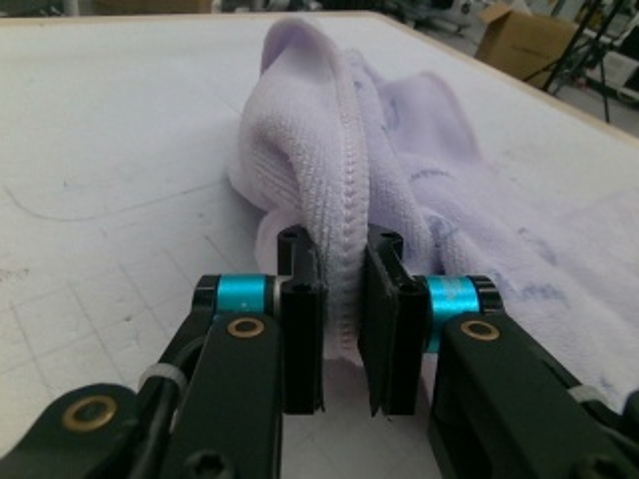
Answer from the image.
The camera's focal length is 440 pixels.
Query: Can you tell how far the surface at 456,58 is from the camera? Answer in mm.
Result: about 505 mm
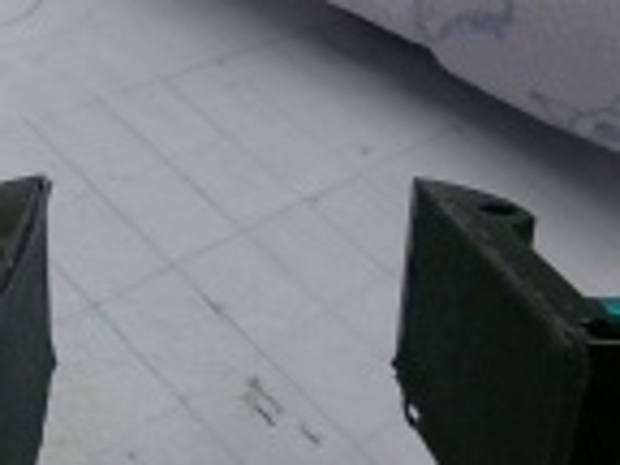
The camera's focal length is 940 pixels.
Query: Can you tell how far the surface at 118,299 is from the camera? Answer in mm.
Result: about 166 mm
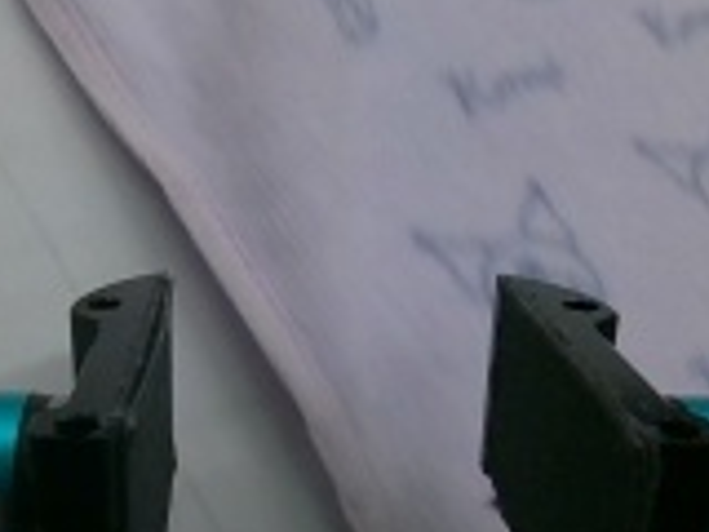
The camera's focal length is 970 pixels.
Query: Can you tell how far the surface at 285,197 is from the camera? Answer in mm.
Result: about 135 mm
